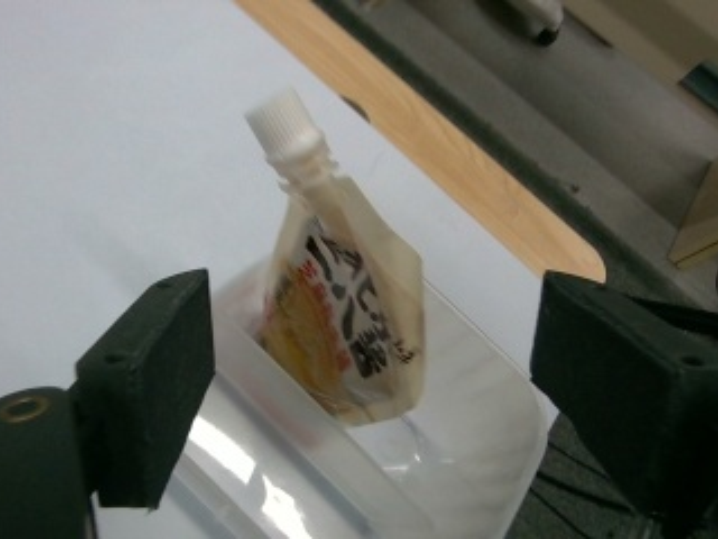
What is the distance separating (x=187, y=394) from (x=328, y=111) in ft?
1.034

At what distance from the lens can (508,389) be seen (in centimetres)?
21.7

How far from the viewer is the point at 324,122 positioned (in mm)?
358

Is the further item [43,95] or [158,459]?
[43,95]

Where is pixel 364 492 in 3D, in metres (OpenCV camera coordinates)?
(0.002, 0.104, 0.226)

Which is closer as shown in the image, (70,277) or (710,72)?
(70,277)

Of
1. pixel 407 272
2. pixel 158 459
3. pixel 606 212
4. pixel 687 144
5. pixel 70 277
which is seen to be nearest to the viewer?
pixel 158 459

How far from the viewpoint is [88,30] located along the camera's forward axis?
0.325 metres

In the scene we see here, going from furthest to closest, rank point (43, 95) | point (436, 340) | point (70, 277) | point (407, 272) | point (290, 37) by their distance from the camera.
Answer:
1. point (290, 37)
2. point (43, 95)
3. point (70, 277)
4. point (436, 340)
5. point (407, 272)

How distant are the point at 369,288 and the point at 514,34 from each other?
1.746m

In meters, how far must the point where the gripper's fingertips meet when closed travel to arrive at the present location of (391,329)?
0.038

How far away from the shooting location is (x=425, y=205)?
14.06 inches

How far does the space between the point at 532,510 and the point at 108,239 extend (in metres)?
0.991

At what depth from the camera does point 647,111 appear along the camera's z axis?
1.695 meters

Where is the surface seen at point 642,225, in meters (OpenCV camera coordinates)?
(0.797, -0.123, 1.414)

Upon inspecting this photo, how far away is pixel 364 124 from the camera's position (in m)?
0.372

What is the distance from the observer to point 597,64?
1728 millimetres

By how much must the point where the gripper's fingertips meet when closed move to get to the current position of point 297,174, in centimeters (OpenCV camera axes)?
(-2.0, -3.4, 2.7)

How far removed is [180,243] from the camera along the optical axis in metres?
0.279

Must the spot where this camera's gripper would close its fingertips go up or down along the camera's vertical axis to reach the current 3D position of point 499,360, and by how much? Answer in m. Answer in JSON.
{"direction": "down", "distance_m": 0.033}

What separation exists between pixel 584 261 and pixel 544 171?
3.440 ft

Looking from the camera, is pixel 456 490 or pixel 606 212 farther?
pixel 606 212

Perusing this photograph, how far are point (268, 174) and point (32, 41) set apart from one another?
177 mm

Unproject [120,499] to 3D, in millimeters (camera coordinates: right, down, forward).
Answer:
(-35, 33, 69)

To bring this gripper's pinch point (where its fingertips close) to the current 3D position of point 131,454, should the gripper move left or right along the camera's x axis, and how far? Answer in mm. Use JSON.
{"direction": "left", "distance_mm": 34}

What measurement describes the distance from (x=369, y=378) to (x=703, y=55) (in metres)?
1.266

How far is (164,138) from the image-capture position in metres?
0.307
